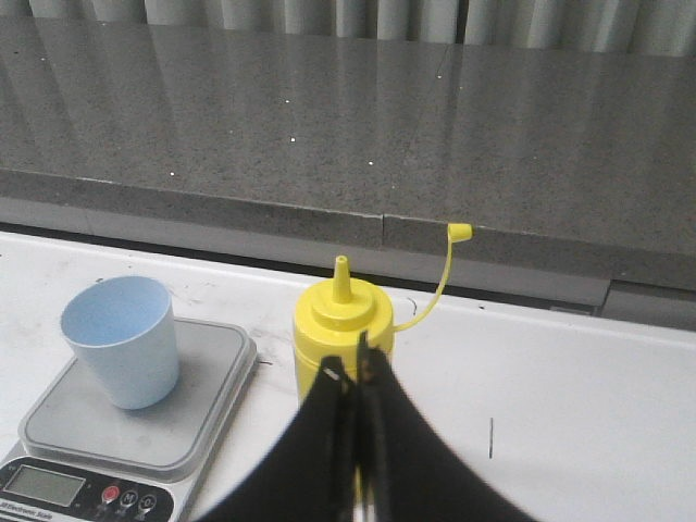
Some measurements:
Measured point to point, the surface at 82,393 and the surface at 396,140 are 44 cm apart.
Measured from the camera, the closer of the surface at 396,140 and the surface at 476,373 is the surface at 476,373.
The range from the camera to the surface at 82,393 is 43 cm.
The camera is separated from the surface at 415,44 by 102 cm.
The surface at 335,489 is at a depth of 7 cm.
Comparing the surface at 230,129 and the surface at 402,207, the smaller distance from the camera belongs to the surface at 402,207.
